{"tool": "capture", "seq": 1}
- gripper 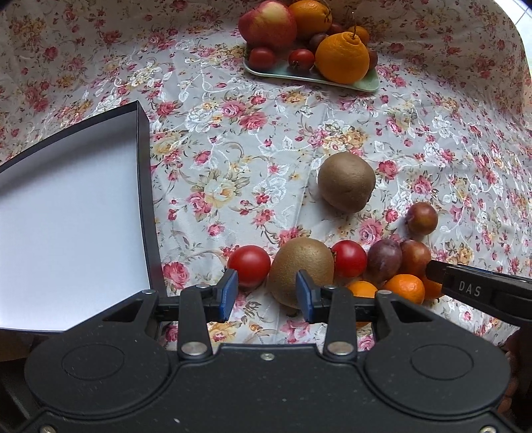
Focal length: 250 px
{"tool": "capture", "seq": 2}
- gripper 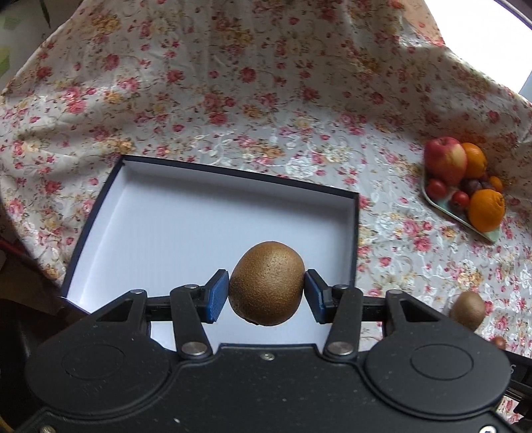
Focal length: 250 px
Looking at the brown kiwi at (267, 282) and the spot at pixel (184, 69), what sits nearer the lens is the brown kiwi at (267, 282).
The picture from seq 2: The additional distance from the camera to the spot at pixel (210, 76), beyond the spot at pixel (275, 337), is 10.5 cm.
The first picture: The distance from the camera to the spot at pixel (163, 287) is 19.7 cm.
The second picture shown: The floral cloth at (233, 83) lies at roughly 35.4 cm from the camera.
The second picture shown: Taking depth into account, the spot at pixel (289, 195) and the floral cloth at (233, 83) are 21.1 cm apart.
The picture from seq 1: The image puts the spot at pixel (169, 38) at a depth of 29.5 cm.
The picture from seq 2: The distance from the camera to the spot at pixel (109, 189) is 28.8 cm.
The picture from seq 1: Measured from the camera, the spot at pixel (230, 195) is 23.1 cm away.
